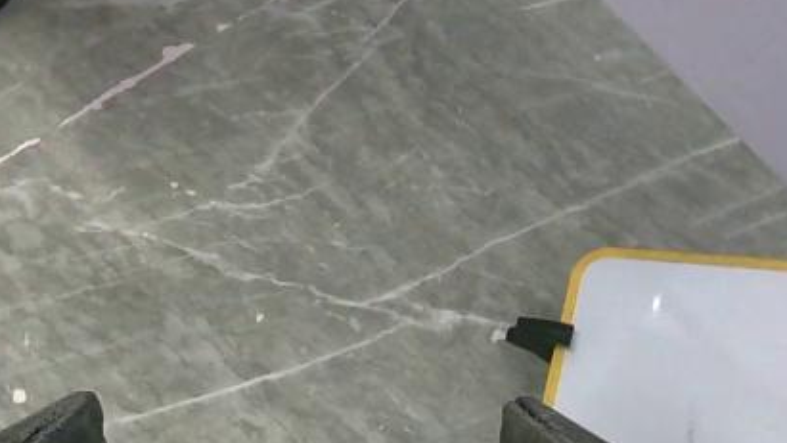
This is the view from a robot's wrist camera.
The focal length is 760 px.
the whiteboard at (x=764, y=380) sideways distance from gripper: 8.6 inches right.
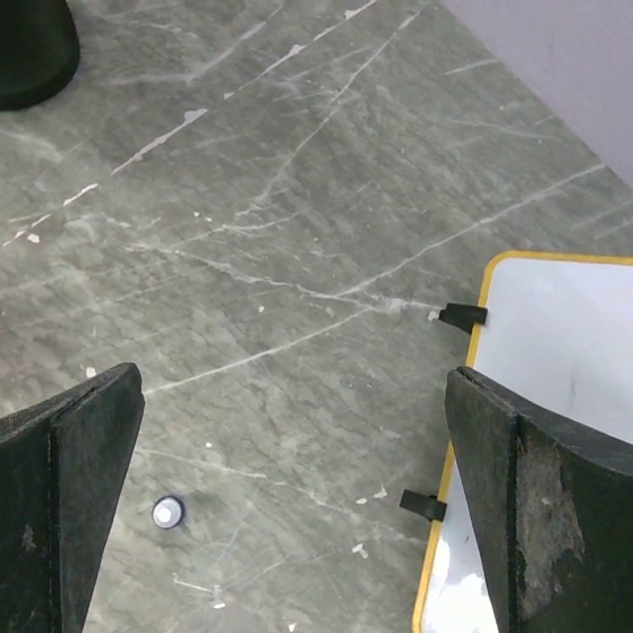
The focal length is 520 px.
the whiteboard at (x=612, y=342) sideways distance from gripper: 8.3 inches right.
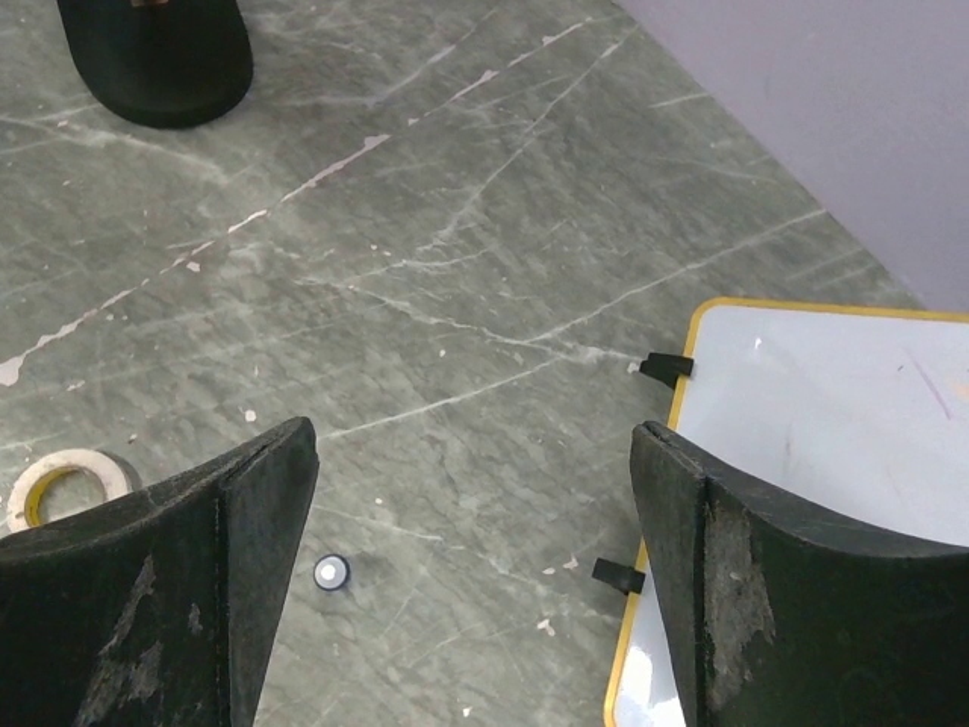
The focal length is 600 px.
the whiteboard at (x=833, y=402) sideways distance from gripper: 8.4 inches right.
